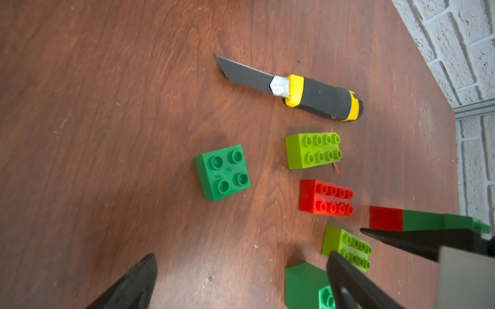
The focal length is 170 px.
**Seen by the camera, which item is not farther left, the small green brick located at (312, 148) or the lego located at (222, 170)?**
The small green brick

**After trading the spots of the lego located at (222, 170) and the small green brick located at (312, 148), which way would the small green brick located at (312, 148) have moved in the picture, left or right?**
Left

